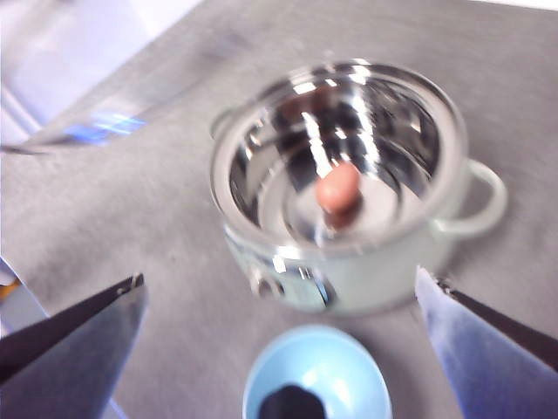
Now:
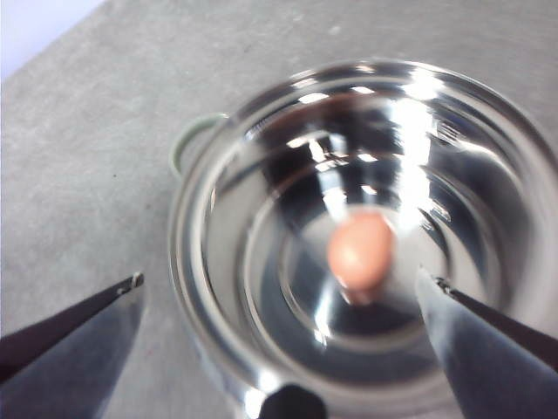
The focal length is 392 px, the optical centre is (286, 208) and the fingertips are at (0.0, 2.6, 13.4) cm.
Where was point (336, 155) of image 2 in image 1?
[322, 133]
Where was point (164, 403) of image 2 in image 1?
[201, 311]
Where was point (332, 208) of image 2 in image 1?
[321, 168]
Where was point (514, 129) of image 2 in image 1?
[427, 93]
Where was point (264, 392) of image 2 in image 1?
[284, 257]
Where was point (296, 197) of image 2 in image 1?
[296, 164]
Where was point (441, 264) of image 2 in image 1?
[395, 201]
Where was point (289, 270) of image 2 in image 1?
[292, 212]
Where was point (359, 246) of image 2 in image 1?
[337, 183]
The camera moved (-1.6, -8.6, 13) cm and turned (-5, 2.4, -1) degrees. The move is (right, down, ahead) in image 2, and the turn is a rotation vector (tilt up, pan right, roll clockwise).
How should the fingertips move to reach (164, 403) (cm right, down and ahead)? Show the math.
In image 1: (201, 311)
Lens distortion: small
Corrected for the turn = (201, 311) rotated by (5, -2.4, 1) degrees = (184, 274)
Parallax in y = 274 - 403 = -129 px
Pixels from centre = 274 - 208 = 66 px
Depth = (focal length * move down - pixels from centre * move ahead) / parallax = (392 * (-8.6) - 66 * 13) / (-129) = (-3371.2 - 858) / (-129) = -4229.2 / (-129) = 32.8 cm
Right of the camera ≈ -10.1 cm
Down from the camera ≈ 16.2 cm
From the fingertips = (right, down, depth) - fingertips = (-10.1, 16.2, 32.8) - (0.0, 2.6, 13.4) = (-10.1, 13.6, 19.4) cm
Is that point where the fingertips would close? no
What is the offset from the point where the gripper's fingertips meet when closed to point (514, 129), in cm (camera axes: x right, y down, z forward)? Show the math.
In image 1: (427, 93)
Lens distortion: small
Corrected for the turn = (427, 93) rotated by (5, -2.4, 1) degrees = (415, 59)
Parallax in x = 415 - 514 = -99 px
Pixels from centre = 415 - 286 = 129 px
Depth = (focal length * move right - pixels from centre * move ahead) / parallax = (392 * (-1.6) - 129 * 13) / (-99) = (-627.2 - 1677) / (-99) = -2304.2 / (-99) = 23.3 cm
Right of the camera = (x - centre x) * depth / focal length = (514 - 286) * 23.3 / 392 = 13.6 cm
Down from the camera = (y - centre y) * depth / focal length = (129 - 208) * 23.3 / 392 = -4.7 cm
From the fingertips = (right, down, depth) - fingertips = (13.6, -4.7, 23.3) - (0.0, 2.6, 13.4) = (13.6, -7.3, 9.9) cm
Is that point where the fingertips would close? no
